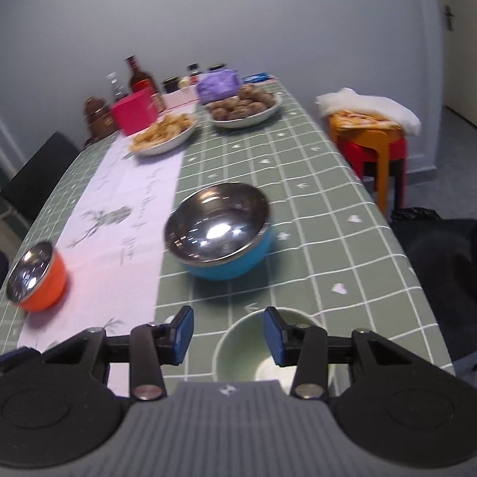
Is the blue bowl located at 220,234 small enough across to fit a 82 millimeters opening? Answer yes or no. No.
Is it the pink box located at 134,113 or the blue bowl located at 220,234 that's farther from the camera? Between the blue bowl located at 220,234 and the pink box located at 134,113, the one that lies farther from the camera is the pink box.
